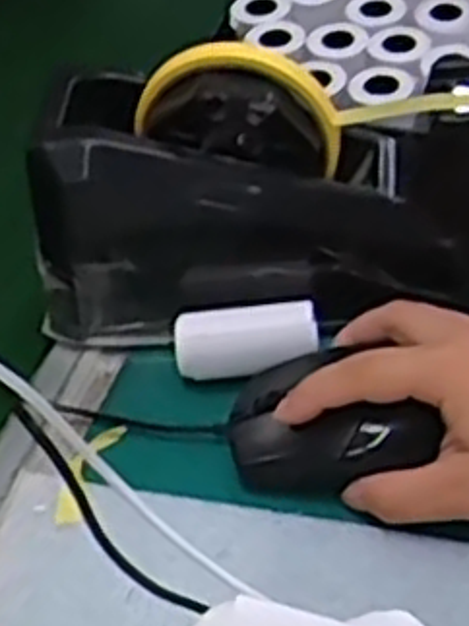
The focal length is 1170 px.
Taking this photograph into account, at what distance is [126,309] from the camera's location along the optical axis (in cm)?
53.1

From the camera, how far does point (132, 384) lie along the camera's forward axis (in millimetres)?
535

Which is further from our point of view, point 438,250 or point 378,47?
point 378,47

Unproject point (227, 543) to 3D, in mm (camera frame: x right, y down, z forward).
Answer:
(-3, 91, 456)

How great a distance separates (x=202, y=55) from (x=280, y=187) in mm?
61

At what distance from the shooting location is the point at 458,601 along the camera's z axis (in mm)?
421

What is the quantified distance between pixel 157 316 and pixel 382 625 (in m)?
0.244

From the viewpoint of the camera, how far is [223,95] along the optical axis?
498 mm

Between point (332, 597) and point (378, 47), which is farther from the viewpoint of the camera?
point (378, 47)

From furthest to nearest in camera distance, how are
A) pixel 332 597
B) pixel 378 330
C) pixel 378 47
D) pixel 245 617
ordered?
pixel 378 47 > pixel 378 330 > pixel 332 597 > pixel 245 617

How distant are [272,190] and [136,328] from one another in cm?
9.3

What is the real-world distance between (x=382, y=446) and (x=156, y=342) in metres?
0.131

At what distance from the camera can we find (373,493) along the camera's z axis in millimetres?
448

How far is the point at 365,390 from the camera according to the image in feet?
1.450

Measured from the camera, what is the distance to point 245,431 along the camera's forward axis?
477 millimetres

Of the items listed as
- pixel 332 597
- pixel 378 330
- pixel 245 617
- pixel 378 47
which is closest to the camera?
pixel 245 617

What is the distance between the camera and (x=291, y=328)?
507 millimetres

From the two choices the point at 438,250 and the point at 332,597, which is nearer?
the point at 332,597

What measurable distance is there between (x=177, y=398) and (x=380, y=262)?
0.108m

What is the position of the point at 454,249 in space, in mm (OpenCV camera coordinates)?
(94, -27, 499)

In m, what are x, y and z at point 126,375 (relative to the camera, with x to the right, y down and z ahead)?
(-0.049, 0.029, 0.540)

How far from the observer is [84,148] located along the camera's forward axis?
1.609 ft

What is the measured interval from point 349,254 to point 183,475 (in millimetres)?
119
